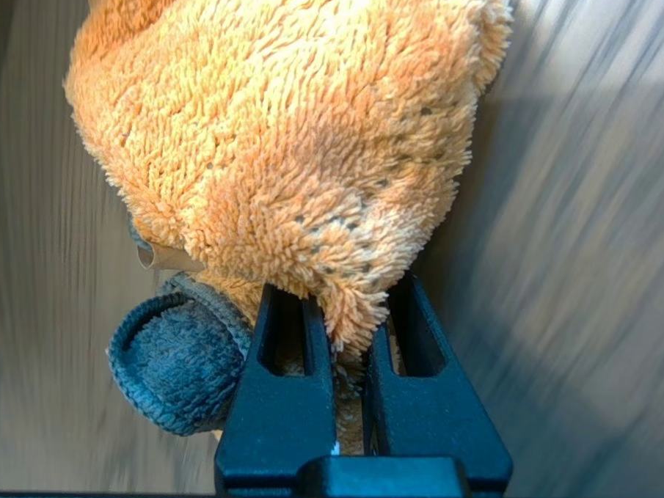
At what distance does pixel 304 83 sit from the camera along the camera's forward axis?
101mm

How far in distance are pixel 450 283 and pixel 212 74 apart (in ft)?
0.29

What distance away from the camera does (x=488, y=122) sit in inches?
5.11

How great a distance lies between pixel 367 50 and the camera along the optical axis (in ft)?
0.33

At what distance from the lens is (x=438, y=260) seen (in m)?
0.14

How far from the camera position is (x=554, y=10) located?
11.8 cm

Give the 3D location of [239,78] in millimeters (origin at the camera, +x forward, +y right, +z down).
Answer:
(102, -20, -37)

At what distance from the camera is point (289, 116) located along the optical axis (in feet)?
0.33

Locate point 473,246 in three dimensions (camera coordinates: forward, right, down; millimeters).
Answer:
(139, 40, -1)

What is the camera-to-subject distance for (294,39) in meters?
0.10

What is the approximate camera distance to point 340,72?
100mm

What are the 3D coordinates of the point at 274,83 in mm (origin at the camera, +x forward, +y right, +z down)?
(102, -12, -36)

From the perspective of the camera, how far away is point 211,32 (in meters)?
0.10
